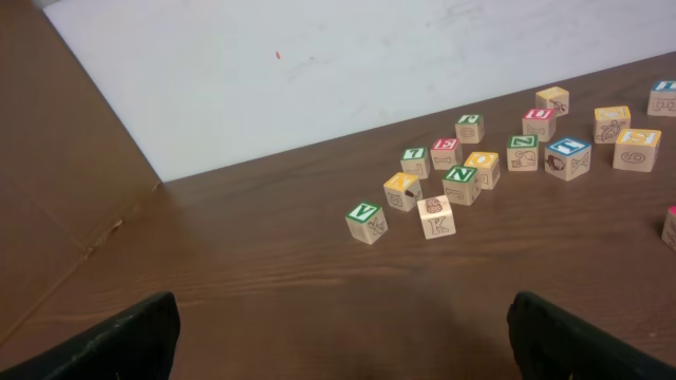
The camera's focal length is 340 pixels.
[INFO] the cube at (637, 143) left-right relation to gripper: Right
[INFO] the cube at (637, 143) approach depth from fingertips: 0.238 meters
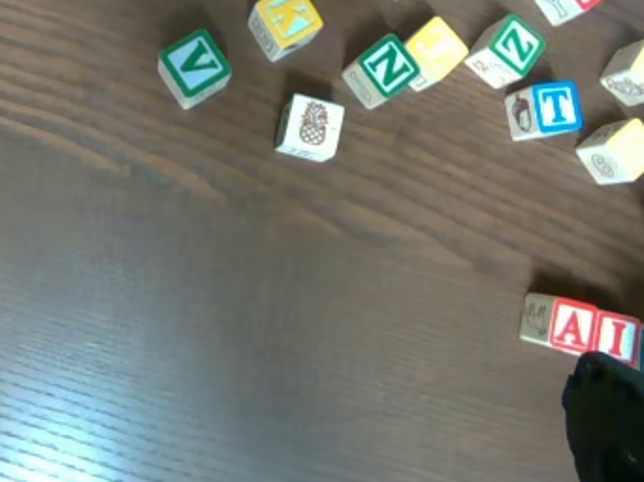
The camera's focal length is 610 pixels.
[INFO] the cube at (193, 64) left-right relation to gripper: Left
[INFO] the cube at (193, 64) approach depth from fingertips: 0.256 meters
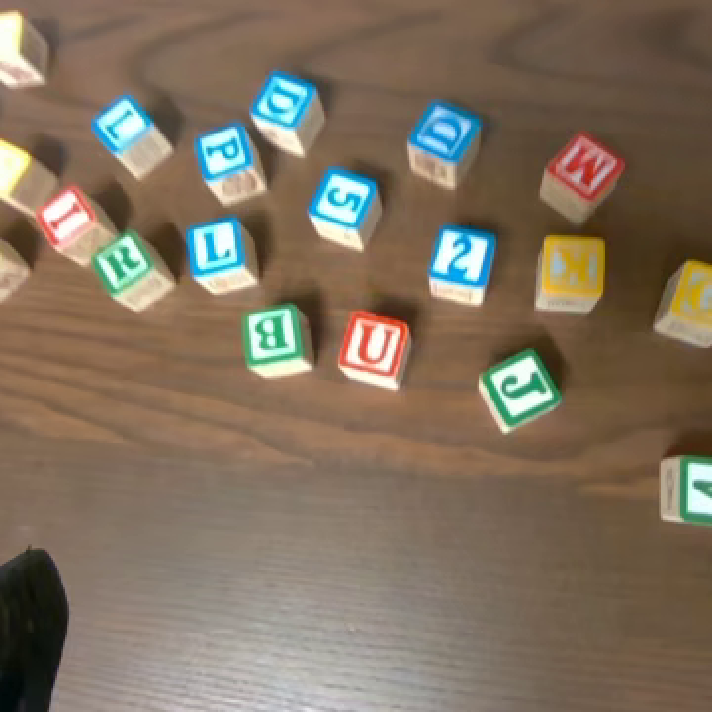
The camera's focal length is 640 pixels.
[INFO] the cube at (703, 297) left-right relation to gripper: Right
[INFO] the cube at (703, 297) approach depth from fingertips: 0.225 meters
